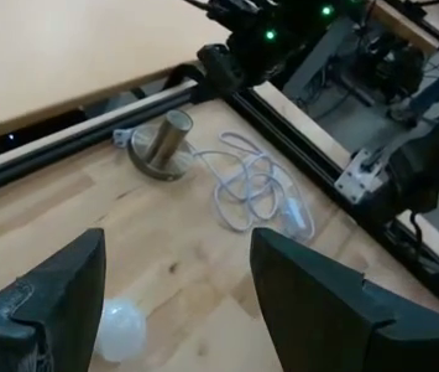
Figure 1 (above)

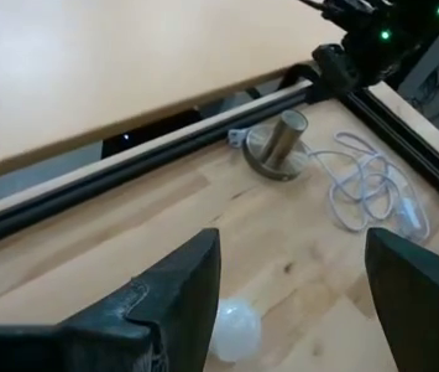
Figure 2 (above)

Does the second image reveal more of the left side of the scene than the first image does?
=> yes
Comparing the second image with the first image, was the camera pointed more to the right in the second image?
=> no
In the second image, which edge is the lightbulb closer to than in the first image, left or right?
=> right
